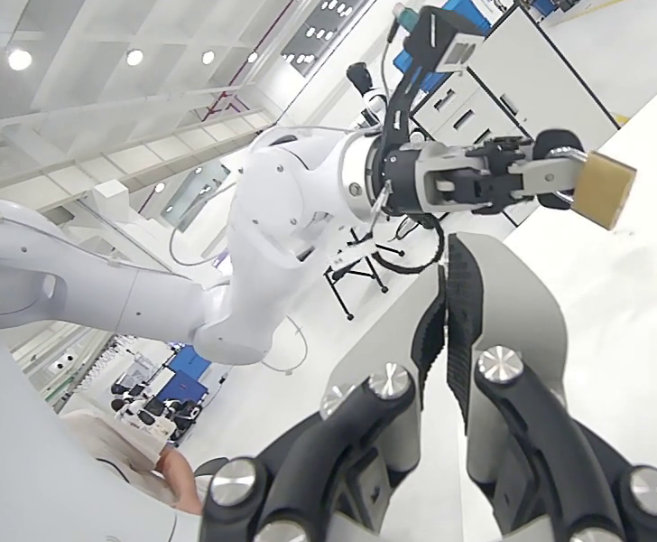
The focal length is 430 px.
[INFO] range delta pixel column 131, row 16 minus pixel column 430, row 147: 379.8 cm
[INFO] pixel column 10, row 74 observed depth: 370.8 cm
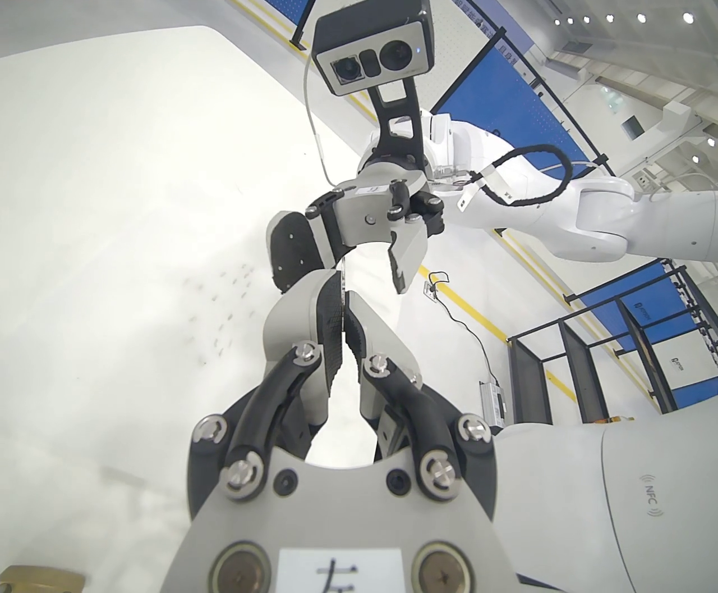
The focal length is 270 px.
[INFO] range delta pixel column 156, row 350 minus pixel column 325, row 62: 7.1 cm
[INFO] pixel column 285, row 39 observed depth: 239.5 cm
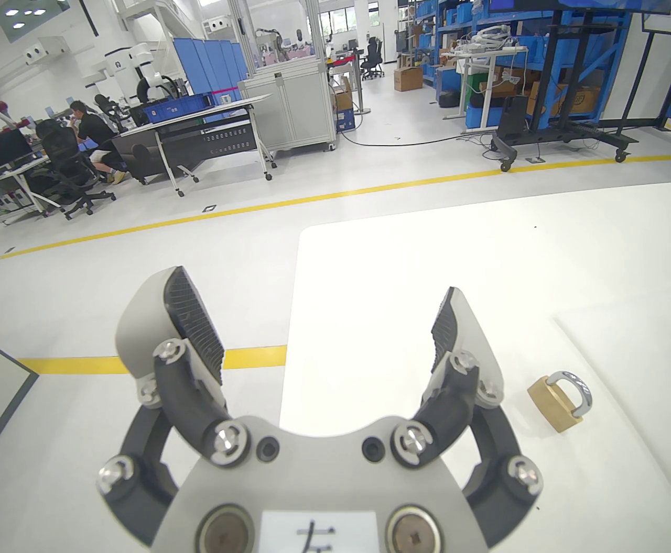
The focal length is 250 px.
[INFO] range delta pixel column 392, row 250 minus pixel column 341, row 326: 8.8 cm
[INFO] pixel column 376, row 14 observed depth: 501.8 cm
